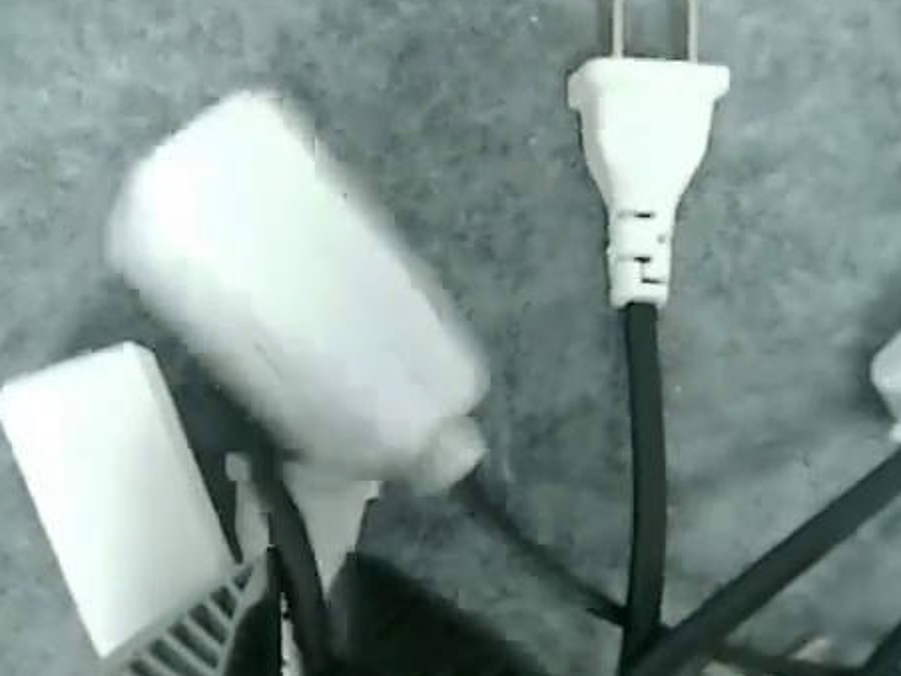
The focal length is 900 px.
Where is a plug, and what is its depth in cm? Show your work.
Pixel: (646, 108)
Edge pixels: (583, 124), (702, 158)
Size in pixels = √((702 − 583)² + (158 − 124)²) = 124 px
True size ≈ 2.0 cm
Depth = focal length × true size ÷ size in pixels = 900 × 2.0 ÷ 124 = 14.5 cm
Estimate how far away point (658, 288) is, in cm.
15.1
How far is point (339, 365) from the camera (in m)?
0.125
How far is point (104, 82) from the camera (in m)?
0.151
